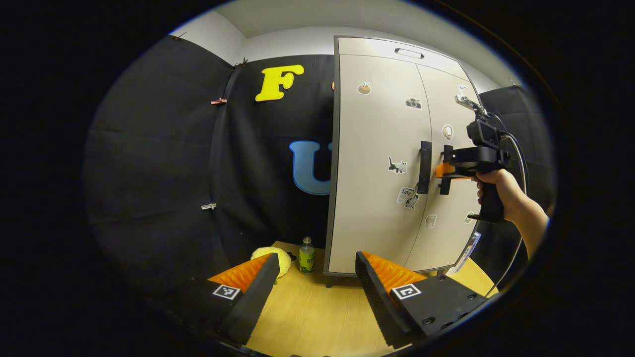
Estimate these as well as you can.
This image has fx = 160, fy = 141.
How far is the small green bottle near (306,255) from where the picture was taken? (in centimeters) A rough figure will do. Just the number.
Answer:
56
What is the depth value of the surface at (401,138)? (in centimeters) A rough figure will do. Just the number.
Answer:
35
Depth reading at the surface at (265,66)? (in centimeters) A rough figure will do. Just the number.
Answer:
73
